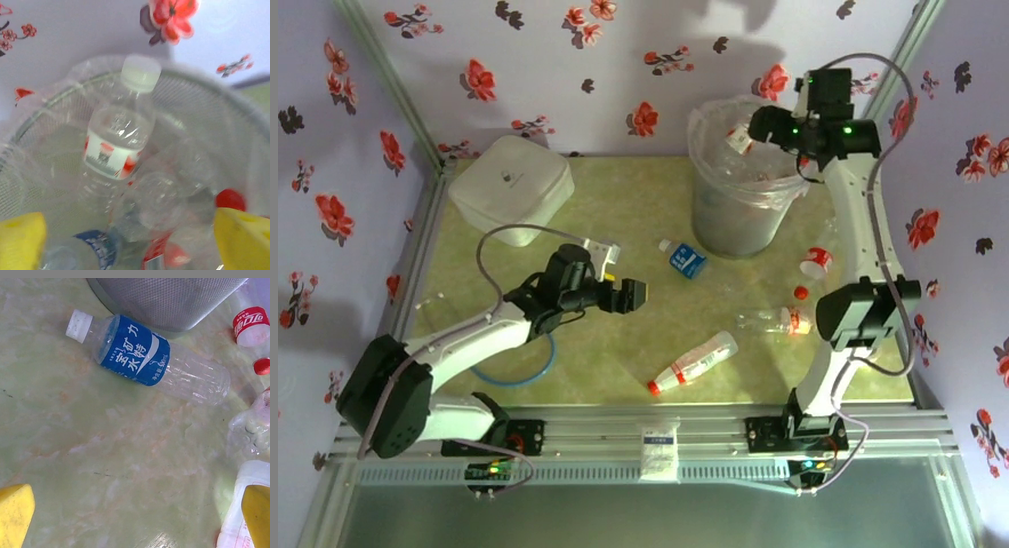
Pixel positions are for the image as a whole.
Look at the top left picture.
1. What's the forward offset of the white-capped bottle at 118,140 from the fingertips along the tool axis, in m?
0.117 m.
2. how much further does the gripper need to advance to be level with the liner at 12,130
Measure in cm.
13.6 cm.
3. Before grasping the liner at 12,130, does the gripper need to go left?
Yes.
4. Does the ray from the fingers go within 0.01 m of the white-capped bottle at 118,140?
No.
